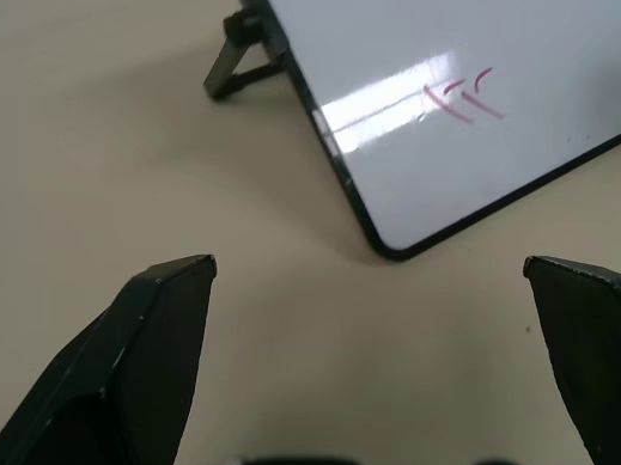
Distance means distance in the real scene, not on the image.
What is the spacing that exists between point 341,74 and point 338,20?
0.076ft

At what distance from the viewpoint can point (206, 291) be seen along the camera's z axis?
101 mm

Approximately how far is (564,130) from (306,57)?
130 mm

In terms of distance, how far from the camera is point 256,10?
184mm

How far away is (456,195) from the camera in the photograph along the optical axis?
204 millimetres

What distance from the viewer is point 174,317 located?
7.9 centimetres

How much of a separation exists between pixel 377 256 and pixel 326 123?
58mm

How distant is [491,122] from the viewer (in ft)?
0.695

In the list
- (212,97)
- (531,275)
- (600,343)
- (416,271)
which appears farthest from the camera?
(212,97)

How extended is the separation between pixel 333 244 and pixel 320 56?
7.8 centimetres

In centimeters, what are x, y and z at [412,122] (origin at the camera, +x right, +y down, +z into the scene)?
(4.4, -4.8, 20.2)

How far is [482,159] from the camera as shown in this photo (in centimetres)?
20.9

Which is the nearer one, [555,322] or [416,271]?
[555,322]

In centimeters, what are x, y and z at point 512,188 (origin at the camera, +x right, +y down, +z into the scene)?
(9.3, -2.0, 21.2)

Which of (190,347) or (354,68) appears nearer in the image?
(190,347)

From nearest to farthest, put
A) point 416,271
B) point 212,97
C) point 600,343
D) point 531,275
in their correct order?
point 600,343 → point 531,275 → point 416,271 → point 212,97

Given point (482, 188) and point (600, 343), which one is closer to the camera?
point (600, 343)

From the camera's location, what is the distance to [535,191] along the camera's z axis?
217 millimetres

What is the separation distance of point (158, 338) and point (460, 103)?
0.589ft

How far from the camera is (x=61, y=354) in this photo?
0.213ft

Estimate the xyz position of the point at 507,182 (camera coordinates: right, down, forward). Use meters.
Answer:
(0.090, -0.023, 0.211)

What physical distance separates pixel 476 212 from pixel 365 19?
96 millimetres

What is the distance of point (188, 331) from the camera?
87 millimetres
